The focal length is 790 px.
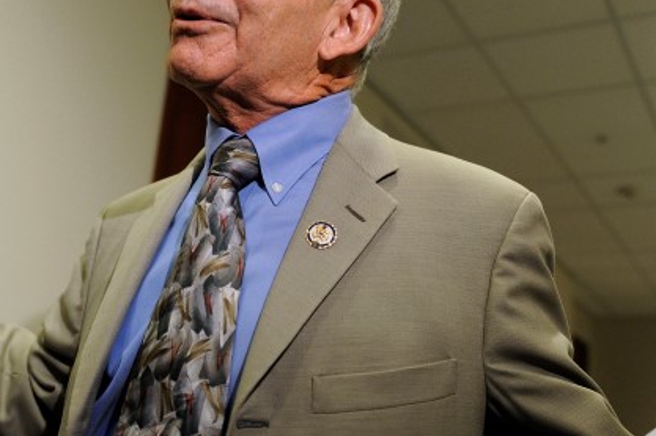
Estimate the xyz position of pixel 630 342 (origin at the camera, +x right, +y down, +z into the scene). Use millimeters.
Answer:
(3691, 1518, 9500)

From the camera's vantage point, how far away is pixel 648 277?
7.69m

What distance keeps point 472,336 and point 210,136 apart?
554 mm

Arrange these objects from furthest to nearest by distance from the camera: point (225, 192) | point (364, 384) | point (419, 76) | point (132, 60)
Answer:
1. point (419, 76)
2. point (132, 60)
3. point (225, 192)
4. point (364, 384)

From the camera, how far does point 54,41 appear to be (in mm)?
2458

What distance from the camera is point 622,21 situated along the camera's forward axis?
136 inches

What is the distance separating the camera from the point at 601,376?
9.51 m

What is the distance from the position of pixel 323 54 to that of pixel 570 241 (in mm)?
5869

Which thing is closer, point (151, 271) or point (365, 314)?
point (365, 314)

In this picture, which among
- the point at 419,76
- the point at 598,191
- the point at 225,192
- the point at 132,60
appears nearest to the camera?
the point at 225,192

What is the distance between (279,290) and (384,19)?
0.58m

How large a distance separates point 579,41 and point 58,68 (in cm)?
233

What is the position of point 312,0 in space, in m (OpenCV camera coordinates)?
(-0.02, -0.33, 1.24)

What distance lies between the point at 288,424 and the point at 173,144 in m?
2.14

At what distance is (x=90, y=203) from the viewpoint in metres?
2.54

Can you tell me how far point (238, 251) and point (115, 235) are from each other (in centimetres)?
34

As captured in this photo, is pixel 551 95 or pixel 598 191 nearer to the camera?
pixel 551 95

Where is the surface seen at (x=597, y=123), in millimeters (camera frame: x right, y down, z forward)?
(1523, -532, 4471)

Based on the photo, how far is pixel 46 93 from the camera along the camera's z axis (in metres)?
2.41

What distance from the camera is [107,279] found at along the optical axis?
1220mm

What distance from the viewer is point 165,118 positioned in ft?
9.52

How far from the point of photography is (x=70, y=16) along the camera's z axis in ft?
8.28

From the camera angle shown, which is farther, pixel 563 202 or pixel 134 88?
pixel 563 202
